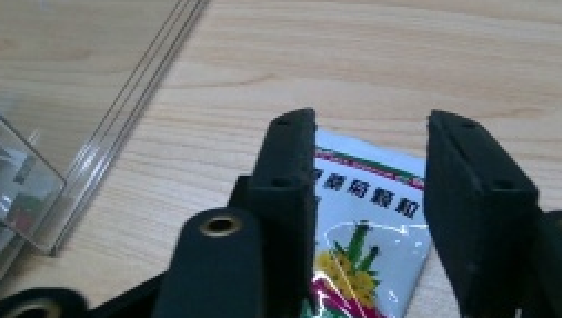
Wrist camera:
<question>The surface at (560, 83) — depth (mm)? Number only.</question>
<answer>188</answer>
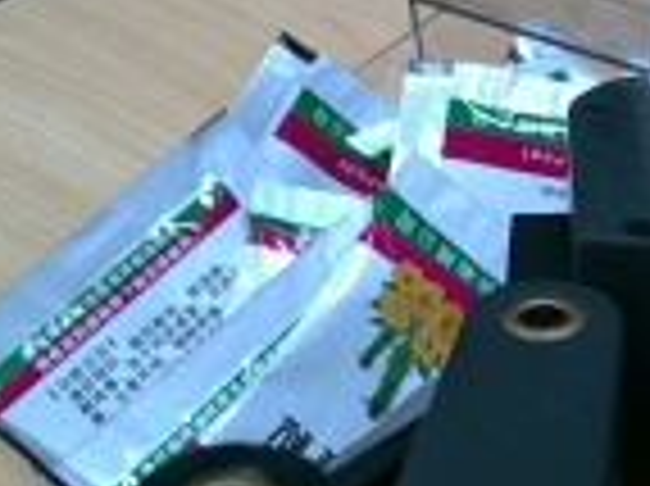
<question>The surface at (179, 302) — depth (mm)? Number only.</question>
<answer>208</answer>
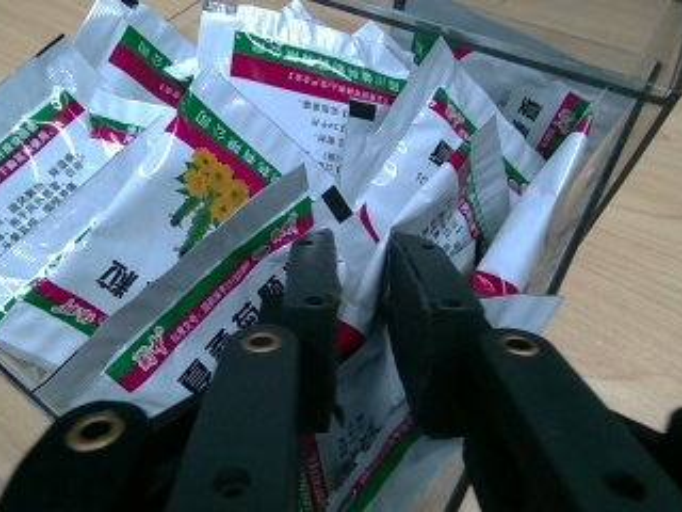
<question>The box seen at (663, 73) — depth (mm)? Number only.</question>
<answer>127</answer>
